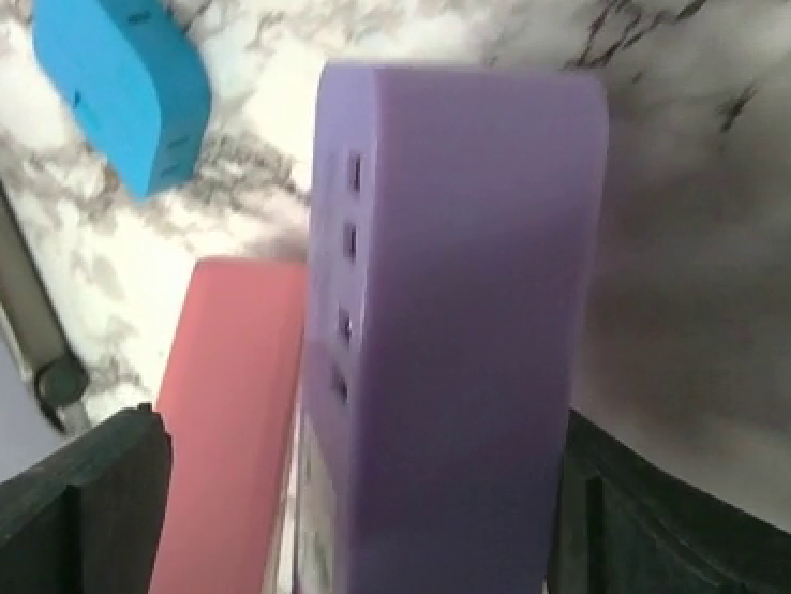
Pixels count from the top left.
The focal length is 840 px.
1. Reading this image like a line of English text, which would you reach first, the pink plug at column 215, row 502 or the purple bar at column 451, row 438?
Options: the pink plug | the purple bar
the pink plug
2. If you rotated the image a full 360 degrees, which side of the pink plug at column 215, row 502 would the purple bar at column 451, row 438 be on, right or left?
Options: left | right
right
